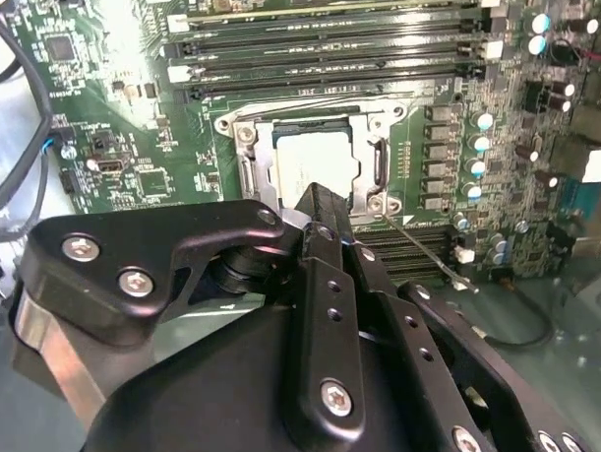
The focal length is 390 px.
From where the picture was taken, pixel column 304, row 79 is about 20.0 centimeters away.
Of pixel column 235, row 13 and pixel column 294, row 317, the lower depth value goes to pixel column 294, row 317.
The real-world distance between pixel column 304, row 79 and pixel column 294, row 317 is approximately 15.0 centimeters.
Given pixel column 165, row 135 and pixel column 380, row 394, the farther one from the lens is pixel column 165, row 135.
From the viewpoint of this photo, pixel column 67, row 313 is 6.6 centimeters away.
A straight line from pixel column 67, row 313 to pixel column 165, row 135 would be 16.5 centimeters long.
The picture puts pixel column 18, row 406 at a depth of 20.2 centimeters.
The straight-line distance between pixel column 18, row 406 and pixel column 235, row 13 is 23.1 centimeters.
